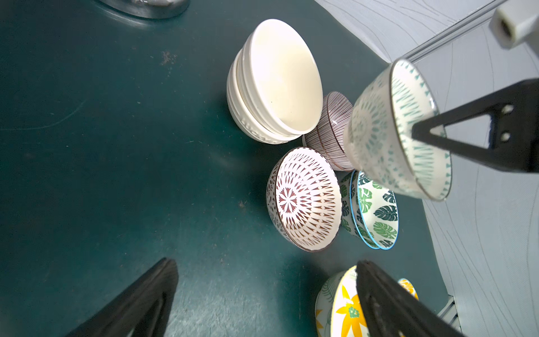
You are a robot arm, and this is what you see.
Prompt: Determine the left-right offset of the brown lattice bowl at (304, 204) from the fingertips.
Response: 5.1 centimetres right.

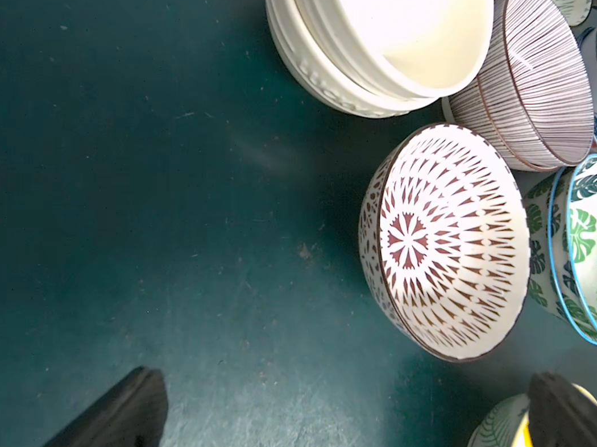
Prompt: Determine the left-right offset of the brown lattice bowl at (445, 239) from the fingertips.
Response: 6.1 centimetres right.

